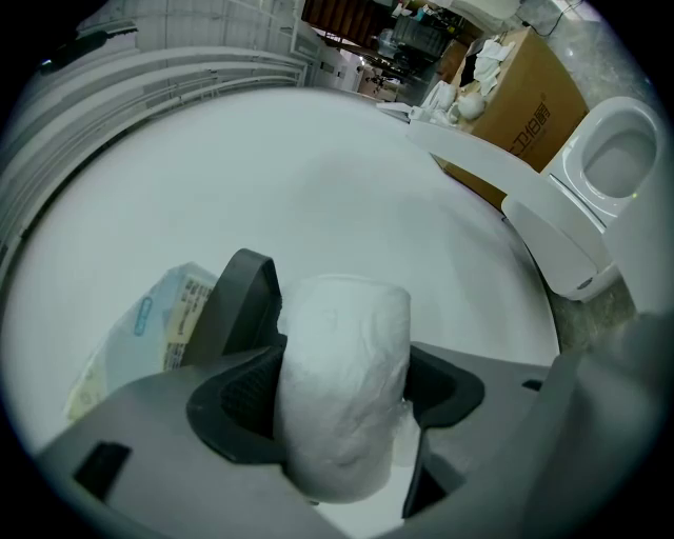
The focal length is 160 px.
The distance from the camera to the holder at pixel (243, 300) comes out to 8 cm.
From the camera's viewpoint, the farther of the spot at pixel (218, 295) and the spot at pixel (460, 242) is the spot at pixel (460, 242).
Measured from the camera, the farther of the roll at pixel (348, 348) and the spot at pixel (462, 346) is the spot at pixel (462, 346).
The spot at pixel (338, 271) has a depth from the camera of 21 cm.
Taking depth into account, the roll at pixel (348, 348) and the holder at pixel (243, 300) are 6 cm apart.
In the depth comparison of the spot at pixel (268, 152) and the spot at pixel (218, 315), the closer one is the spot at pixel (218, 315).
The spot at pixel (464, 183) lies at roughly 57 cm from the camera.
